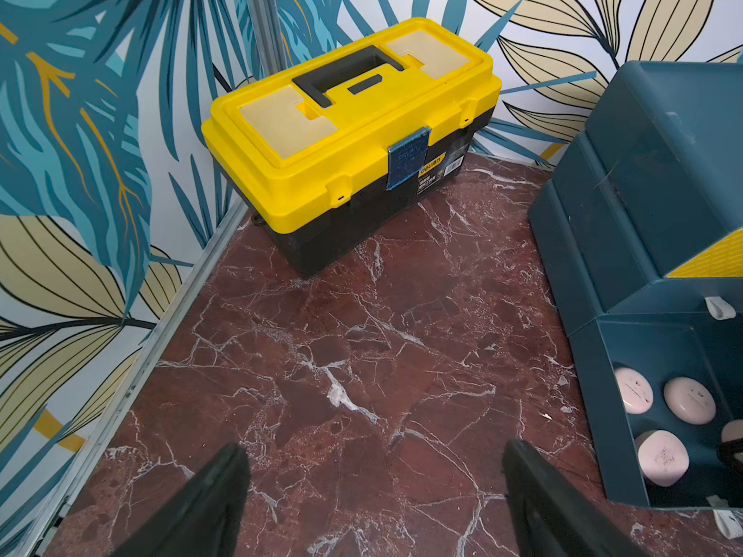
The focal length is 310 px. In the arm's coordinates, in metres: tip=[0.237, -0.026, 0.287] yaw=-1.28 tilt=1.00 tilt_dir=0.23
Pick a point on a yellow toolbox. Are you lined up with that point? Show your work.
Yellow toolbox: pixel (343, 125)
Spot straight below the gripper: (350, 467)
Offset right in the image: about -0.023 m
Offset up in the image: about 0.291 m
Image right, in the arm's axes = (cos(yaw), sin(yaw)) = (cos(-1.28), sin(-1.28)) = (0.287, -0.958)
Image up, in the arm's axes = (-sin(yaw), cos(yaw)) = (0.958, 0.287)
Move = offset right * image right + offset up * image up = -0.023 * (0.287, -0.958) + 0.291 * (0.958, 0.287) = (0.272, 0.106) m
New position = tip + move = (0.237, -0.026) + (0.272, 0.106) = (0.509, 0.080) m
Distance to move = sqrt(0.272^2 + 0.106^2) = 0.292 m
Lined up (within 0.02 m)? 0.292 >= 0.02, so no
